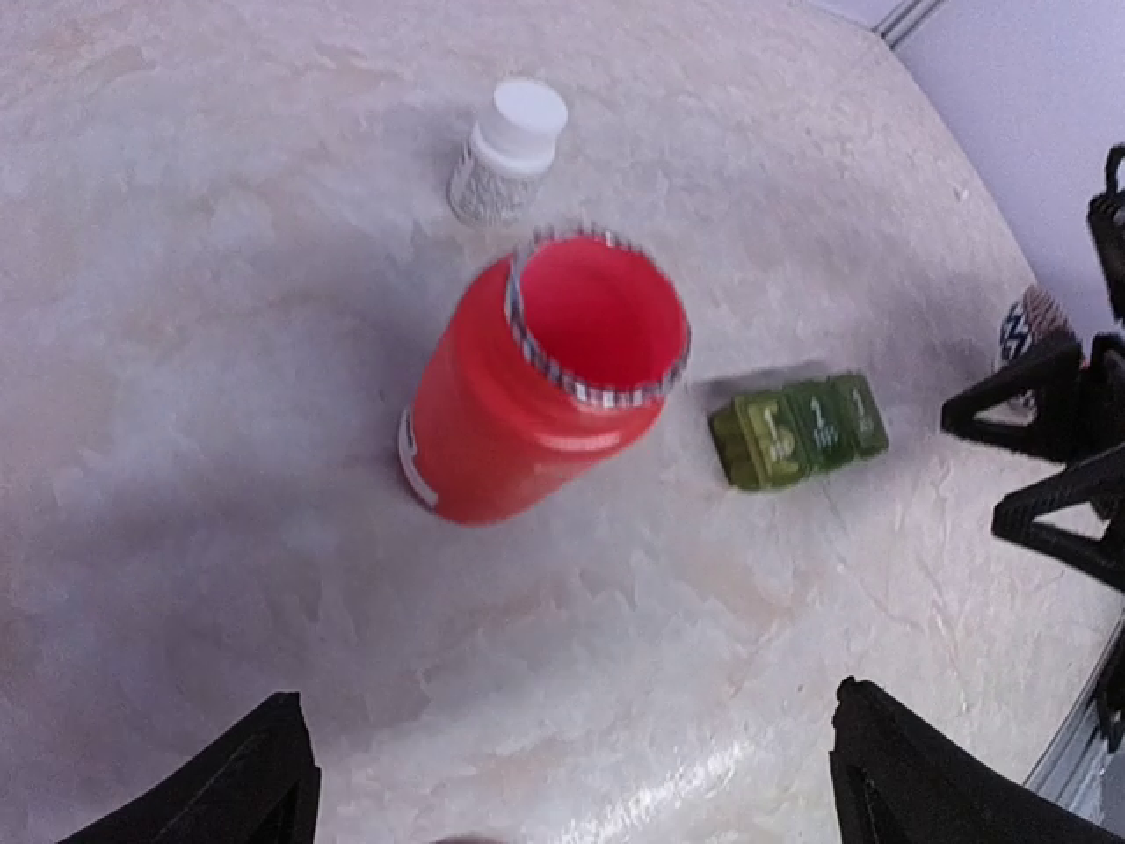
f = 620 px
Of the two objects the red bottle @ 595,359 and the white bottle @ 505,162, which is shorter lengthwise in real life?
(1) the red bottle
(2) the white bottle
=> 2
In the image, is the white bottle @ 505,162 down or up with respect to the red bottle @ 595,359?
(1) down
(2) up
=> 2
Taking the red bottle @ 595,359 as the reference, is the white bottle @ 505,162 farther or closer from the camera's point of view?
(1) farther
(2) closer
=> 1
